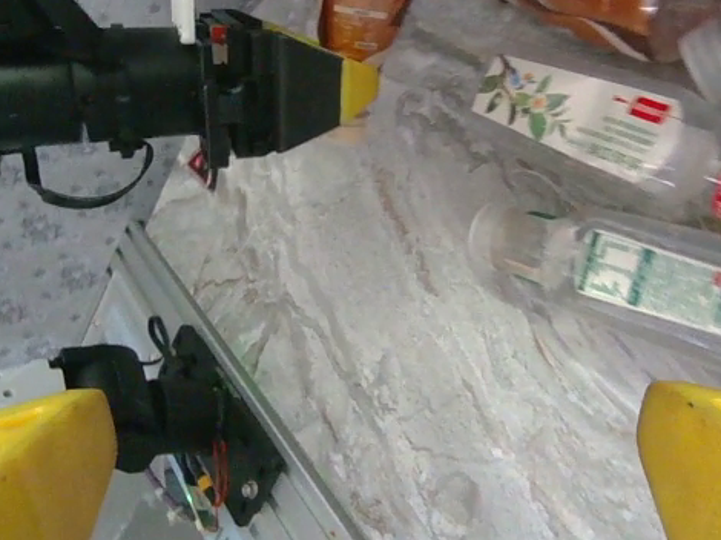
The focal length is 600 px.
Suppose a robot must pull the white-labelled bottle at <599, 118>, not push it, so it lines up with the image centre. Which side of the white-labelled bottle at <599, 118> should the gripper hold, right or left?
left

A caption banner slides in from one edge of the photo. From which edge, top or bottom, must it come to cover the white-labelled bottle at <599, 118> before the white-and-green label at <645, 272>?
top

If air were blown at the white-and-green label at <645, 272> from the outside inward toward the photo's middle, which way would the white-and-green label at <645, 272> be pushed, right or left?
left

